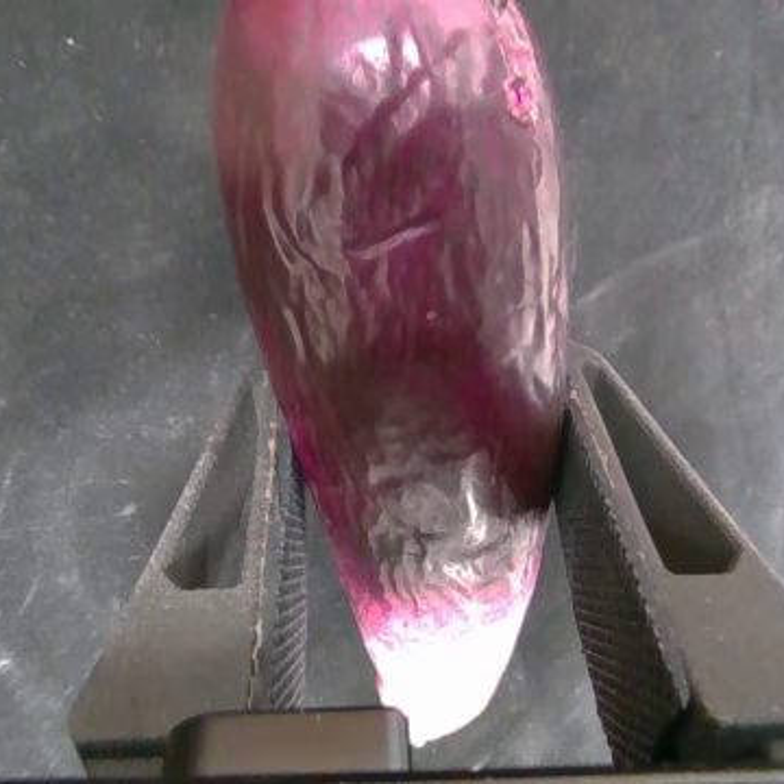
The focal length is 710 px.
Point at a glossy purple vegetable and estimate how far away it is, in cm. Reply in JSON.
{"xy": [386, 144], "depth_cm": 7.4}
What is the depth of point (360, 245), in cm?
7.9
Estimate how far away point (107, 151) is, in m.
0.121
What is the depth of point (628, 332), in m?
0.198
